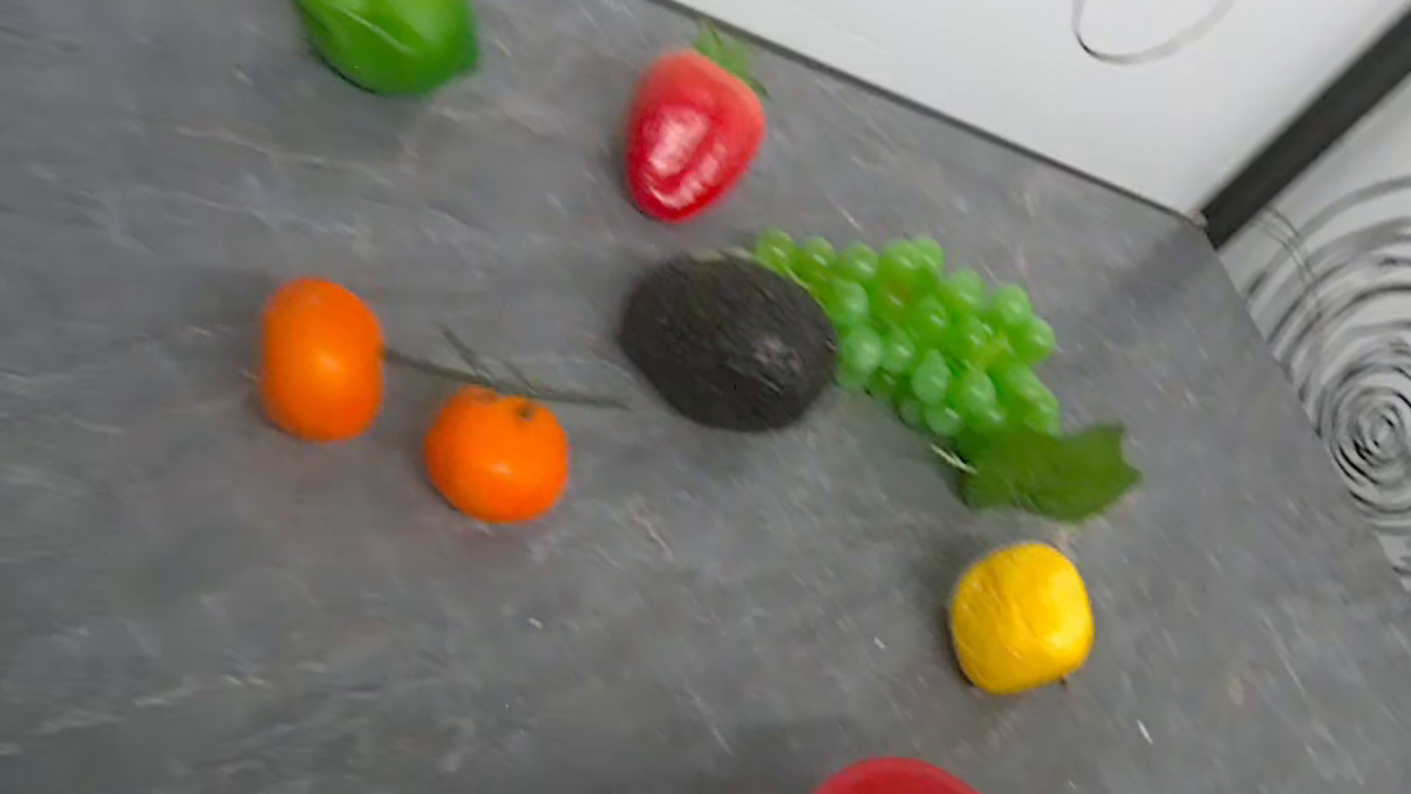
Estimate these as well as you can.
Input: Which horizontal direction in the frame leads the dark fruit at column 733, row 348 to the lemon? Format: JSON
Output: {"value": "right"}
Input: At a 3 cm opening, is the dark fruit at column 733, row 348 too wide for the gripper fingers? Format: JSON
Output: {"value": true}
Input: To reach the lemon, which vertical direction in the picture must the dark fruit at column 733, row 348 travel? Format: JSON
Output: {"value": "down"}
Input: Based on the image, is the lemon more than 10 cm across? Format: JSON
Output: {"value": false}
